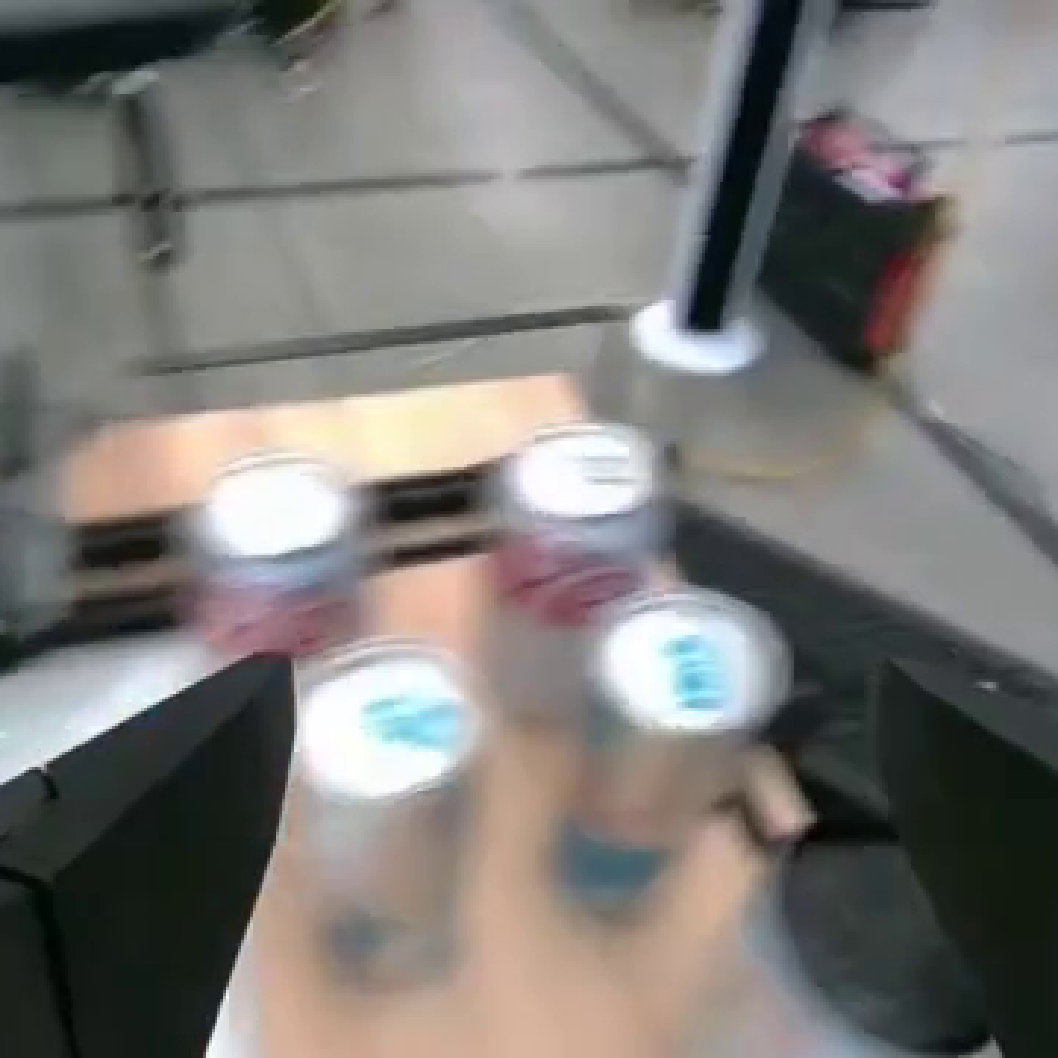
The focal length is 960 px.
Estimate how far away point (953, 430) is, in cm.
227.4
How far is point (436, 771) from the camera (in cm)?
24.7
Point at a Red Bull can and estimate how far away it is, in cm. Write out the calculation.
Position in the image: (274, 527)
Endpoints: (195, 556), (362, 556)
Apparent size = 362 - 195 = 167 px
Real size ≈ 5.5 cm
Depth = focal length × real size / apparent size = 960 × 5.5 / 167 = 31.6 cm
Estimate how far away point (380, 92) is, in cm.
367.0
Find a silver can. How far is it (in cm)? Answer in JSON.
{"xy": [386, 709], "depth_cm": 25.9}
